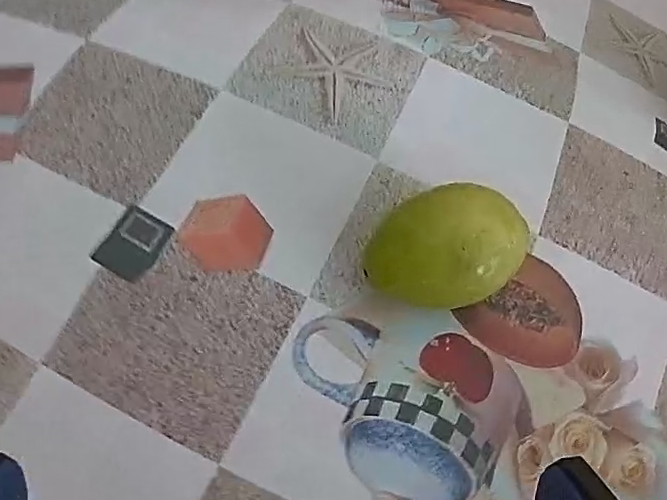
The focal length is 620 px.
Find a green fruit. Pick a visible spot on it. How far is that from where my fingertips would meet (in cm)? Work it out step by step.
Where the fingertips would meet: pixel (274, 437), depth ≈ 13.1 cm
Green fruit: pixel (456, 238), depth ≈ 17.8 cm
Forward = object depth − fingertip depth = 17.8 − 13.1 = 4.7 cm
Right of the fingertips ≈ 5.4 cm
Down from the fingertips ≈ -4.6 cm
Distance = √(forward² + right² + down²) = √(4.7² + 5.4² + (-4.6)²) = 8.5 cm
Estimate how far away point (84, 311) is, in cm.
20.0
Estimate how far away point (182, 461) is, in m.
0.18
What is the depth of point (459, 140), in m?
0.23
